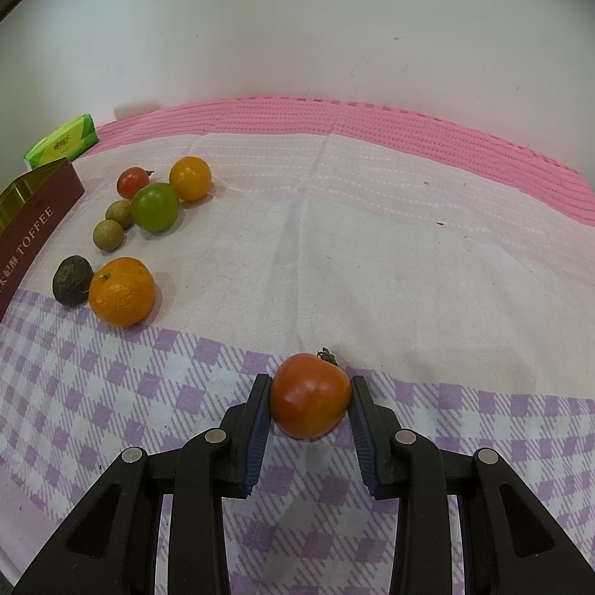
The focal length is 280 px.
the red tomato at 311,391 grasp width (inches): 1.2
the dark fruit at 74,273 vs the red tomato at 311,391 nearer: red tomato
the green fruit at 156,203 camera distance (inches): 6.4
